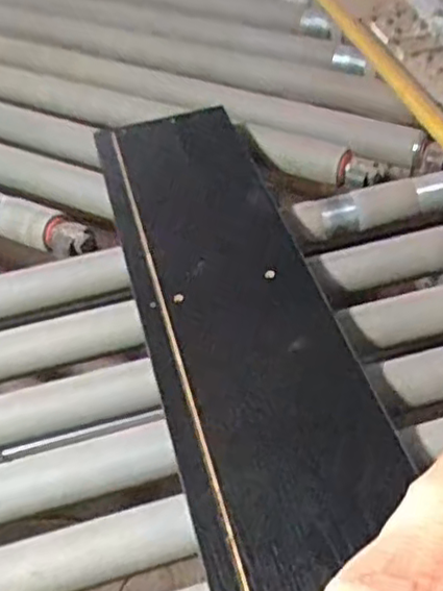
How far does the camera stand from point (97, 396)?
2.258ft

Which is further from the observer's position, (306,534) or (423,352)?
(423,352)

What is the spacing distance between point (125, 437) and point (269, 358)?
14.5 cm

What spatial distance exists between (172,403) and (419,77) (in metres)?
0.56

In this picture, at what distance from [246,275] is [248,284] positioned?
1.0 centimetres

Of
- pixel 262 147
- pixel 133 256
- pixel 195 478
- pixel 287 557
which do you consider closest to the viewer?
pixel 287 557

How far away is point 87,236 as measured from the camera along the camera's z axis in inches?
34.46

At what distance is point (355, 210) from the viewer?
85.6cm

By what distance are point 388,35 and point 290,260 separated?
18.11 inches

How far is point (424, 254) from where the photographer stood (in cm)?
79.6

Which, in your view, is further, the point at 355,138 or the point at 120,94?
the point at 120,94

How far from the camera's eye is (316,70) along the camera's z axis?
1064mm

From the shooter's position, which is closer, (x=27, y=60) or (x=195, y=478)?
(x=195, y=478)

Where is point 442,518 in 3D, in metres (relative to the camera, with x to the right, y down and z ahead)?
(0.119, 0.120, 0.368)

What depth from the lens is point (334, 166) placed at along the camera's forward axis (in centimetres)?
92.3

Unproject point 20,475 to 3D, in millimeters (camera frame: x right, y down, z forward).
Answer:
(-175, 158, 630)

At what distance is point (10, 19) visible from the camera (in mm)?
1305

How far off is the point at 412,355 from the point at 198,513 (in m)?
0.27

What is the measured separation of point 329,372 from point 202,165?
0.33 m

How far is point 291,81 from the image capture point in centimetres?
107.4

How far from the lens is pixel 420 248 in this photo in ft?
2.60

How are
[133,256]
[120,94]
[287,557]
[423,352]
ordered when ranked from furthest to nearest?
[120,94] → [133,256] → [423,352] → [287,557]

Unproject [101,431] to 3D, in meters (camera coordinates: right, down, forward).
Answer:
(-0.110, 0.126, 0.663)
